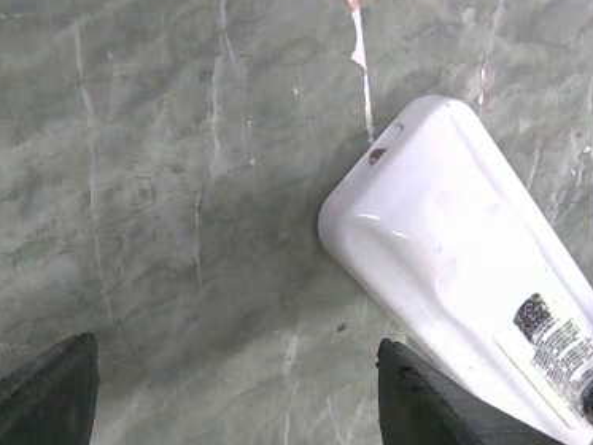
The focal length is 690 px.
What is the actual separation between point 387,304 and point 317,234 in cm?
2.5

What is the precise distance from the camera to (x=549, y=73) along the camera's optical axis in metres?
0.200

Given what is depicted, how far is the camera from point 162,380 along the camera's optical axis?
0.550ft

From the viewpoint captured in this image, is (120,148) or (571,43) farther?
(571,43)

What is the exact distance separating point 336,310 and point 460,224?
0.133 feet

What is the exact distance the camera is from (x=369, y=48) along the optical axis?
172mm

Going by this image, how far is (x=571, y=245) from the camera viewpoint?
222 mm

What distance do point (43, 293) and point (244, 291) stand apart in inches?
1.92

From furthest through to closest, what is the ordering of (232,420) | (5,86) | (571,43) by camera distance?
(571,43) → (232,420) → (5,86)

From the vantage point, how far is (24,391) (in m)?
0.104

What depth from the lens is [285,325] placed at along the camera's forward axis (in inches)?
7.08

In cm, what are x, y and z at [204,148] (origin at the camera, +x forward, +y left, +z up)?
(15.9, 2.1, 1.7)

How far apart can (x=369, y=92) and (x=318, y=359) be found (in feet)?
0.237

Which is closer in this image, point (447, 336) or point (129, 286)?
point (129, 286)

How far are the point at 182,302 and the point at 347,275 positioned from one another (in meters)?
0.046

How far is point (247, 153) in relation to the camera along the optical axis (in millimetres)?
164

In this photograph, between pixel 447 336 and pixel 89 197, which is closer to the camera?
pixel 89 197

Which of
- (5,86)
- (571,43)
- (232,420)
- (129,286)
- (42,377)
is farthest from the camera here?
(571,43)

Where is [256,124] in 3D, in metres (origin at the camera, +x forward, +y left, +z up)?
(0.163, 0.010, 0.023)

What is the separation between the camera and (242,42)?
0.516ft

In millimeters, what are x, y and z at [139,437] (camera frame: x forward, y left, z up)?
(168, 40, -54)

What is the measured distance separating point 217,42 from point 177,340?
71 millimetres

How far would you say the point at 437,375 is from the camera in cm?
11.8
